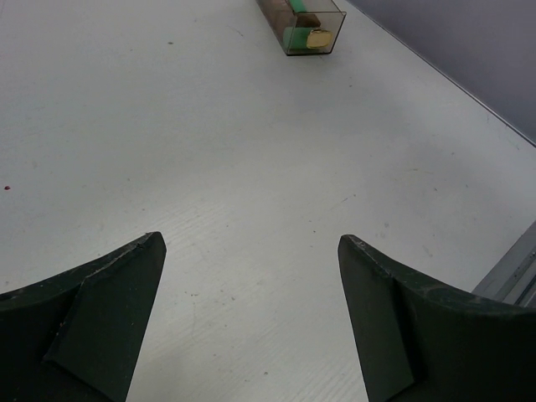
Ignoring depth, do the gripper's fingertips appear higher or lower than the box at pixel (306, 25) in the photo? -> lower
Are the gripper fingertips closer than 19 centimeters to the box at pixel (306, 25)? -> no
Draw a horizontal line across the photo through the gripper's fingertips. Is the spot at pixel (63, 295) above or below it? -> below
